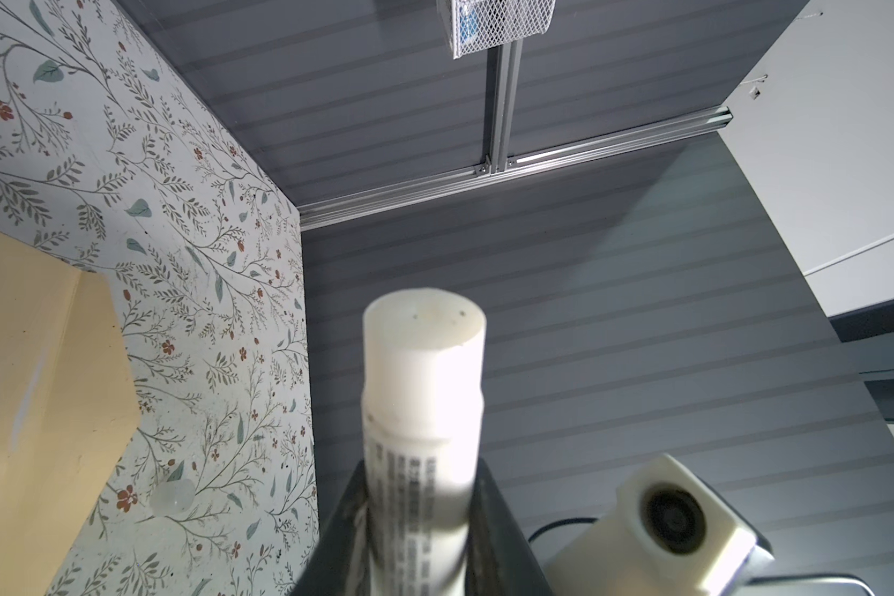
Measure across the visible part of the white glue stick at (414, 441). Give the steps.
Actual span ~ 2.2 cm
Edge pixels: (364, 441), (478, 443)
Span in pixels = sqrt((478 - 364)**2 + (443 - 441)**2) = 114 px
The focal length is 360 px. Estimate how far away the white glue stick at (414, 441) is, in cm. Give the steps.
Depth = focal length * actual span / span in pixels = 360 * 2.2 / 114 = 6.9 cm
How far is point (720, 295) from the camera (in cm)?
65.8
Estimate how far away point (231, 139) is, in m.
0.57
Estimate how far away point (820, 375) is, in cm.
59.5
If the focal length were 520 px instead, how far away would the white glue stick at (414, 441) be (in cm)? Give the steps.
Depth = focal length * actual span / span in pixels = 520 * 2.2 / 114 = 10.0 cm
